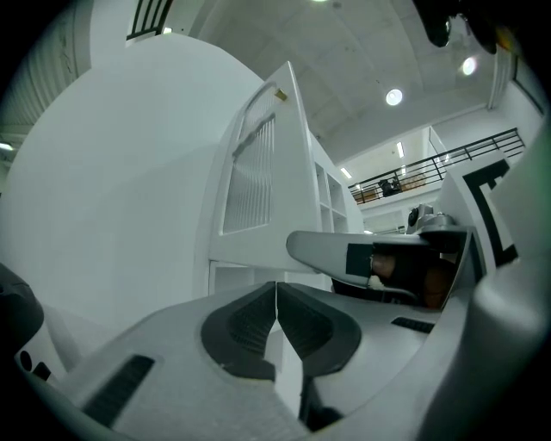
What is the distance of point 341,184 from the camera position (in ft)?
3.525

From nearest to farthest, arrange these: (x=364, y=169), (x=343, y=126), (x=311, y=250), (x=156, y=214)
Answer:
(x=311, y=250) → (x=156, y=214) → (x=343, y=126) → (x=364, y=169)

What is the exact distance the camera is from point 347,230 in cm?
95.8

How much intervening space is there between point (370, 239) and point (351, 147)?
5258 mm

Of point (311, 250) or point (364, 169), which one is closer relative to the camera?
point (311, 250)

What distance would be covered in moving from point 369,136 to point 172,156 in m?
5.493

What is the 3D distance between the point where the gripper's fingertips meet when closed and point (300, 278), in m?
0.831

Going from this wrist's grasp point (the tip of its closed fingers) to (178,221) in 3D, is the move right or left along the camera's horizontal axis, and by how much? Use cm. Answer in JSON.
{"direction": "left", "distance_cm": 40.8}

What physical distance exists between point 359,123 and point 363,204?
2.945 meters

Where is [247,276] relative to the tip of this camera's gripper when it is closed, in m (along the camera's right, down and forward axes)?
(-0.152, 0.237, 0.503)

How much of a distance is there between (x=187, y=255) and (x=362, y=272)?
577mm

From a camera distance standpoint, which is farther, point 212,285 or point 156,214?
point 156,214

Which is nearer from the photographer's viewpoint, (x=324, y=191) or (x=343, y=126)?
(x=324, y=191)

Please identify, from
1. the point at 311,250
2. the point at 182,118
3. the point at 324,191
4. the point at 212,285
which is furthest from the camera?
the point at 324,191

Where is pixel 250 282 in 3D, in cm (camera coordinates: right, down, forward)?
(-12.8, 32.2, 61.9)

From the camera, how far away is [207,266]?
312mm

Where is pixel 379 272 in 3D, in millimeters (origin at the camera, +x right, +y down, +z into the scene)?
(59, 31, 60)

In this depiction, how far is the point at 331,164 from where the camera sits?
1.797m

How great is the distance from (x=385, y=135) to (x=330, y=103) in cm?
220.4

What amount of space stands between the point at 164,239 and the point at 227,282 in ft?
1.081

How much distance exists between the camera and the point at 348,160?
13.166 ft

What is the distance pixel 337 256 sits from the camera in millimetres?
77

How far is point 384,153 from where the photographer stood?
3.697m

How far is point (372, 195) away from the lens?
3.752 metres

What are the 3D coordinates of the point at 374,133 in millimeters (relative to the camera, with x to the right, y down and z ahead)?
(3431, -2994, 3425)

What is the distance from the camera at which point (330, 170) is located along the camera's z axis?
5.373ft

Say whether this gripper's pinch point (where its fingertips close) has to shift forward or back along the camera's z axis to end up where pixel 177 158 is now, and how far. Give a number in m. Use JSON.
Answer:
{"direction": "forward", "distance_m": 0.383}
